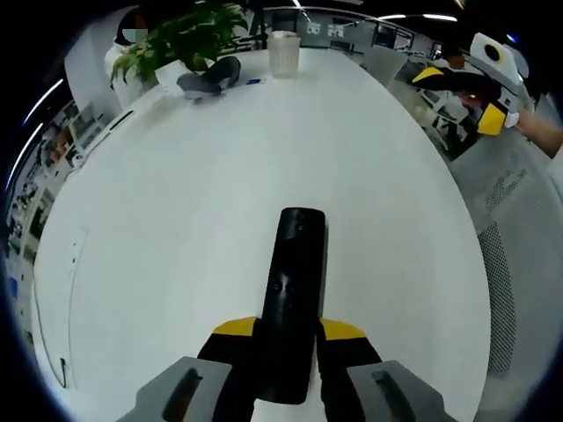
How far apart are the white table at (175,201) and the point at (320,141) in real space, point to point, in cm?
19.1
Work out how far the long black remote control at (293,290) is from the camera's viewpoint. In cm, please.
11.0
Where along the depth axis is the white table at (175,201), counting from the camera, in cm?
17.6
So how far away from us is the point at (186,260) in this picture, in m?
0.145
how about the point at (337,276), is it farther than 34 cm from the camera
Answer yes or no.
No.
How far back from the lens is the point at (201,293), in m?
0.132
